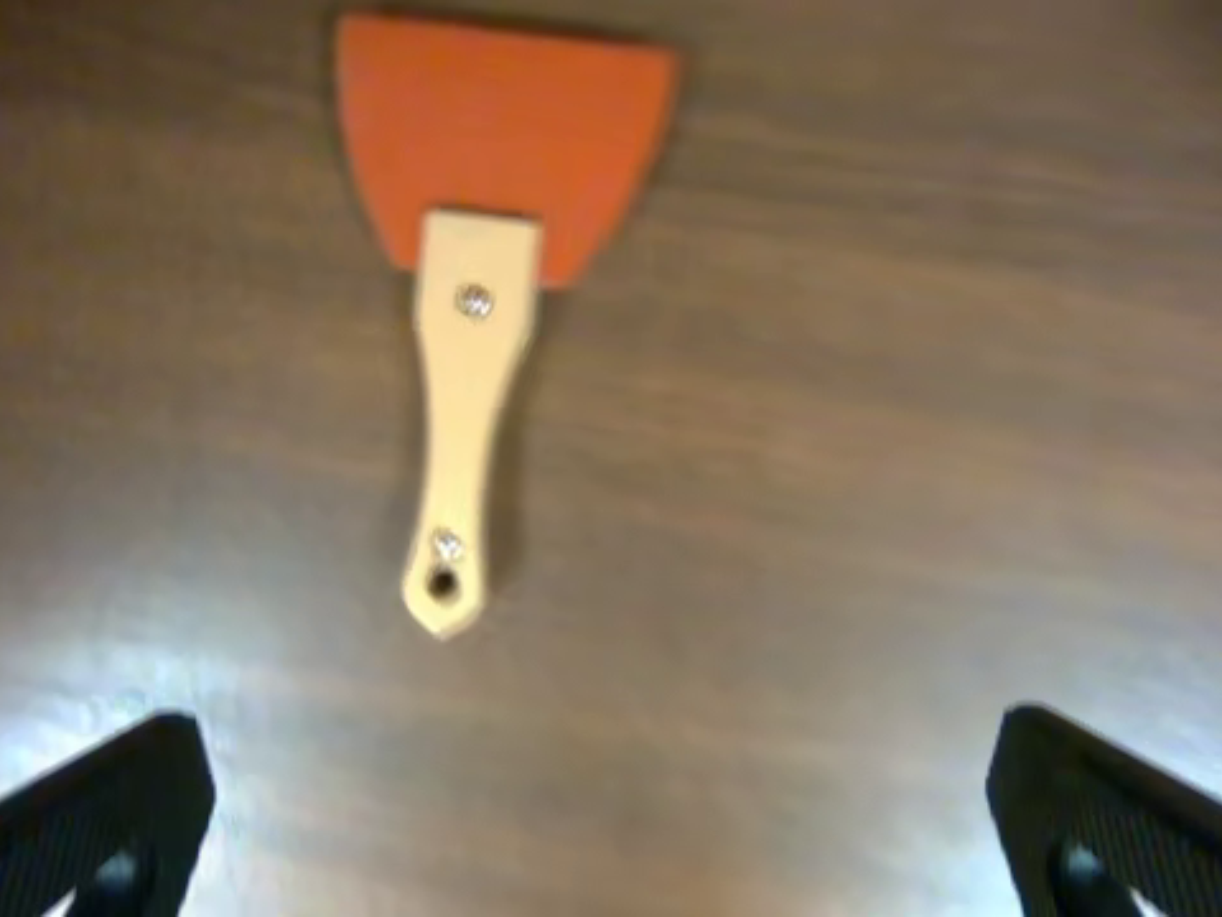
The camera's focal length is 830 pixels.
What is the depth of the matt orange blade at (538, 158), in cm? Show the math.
Real size ≈ 8.9 cm
Edges: (344, 136), (645, 171)
Size in pixels = sqrt((645 - 344)^2 + (171 - 136)^2) = 303 px
Depth = focal length * real size / size in pixels = 830 * 8.9 / 303 = 24.4 cm
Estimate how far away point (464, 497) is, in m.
0.255
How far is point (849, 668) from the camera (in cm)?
27.3
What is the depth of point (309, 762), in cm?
28.6
